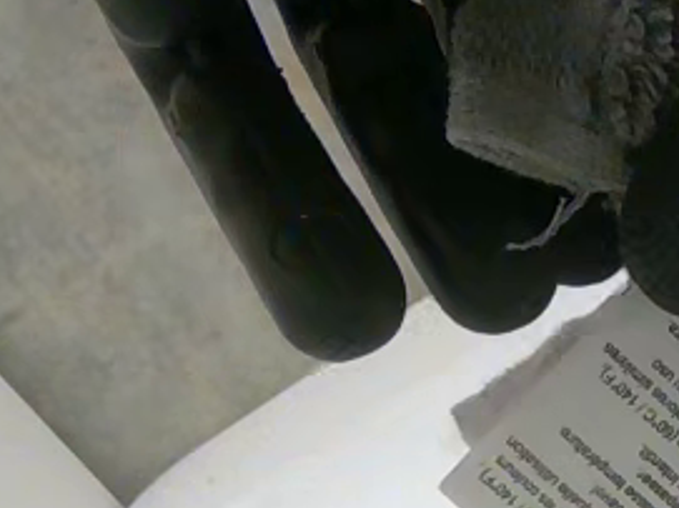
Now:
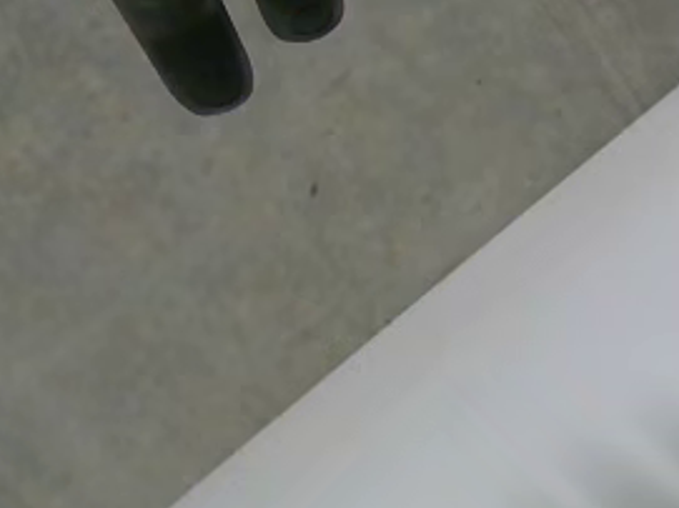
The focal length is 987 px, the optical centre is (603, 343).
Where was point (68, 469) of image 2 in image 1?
[219, 326]
